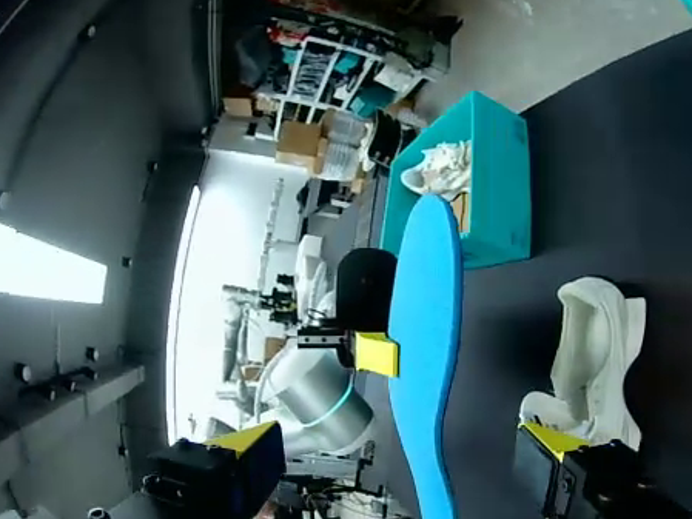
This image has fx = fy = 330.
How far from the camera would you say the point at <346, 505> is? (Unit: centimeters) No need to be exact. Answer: 315 cm.
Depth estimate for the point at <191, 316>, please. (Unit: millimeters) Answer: 4370 mm.
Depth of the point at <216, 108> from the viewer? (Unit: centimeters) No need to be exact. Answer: 461 cm.
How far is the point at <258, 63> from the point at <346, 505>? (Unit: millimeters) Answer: 5127 mm.
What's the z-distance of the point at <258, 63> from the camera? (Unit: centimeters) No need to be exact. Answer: 286 cm.
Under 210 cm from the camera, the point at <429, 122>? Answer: No.
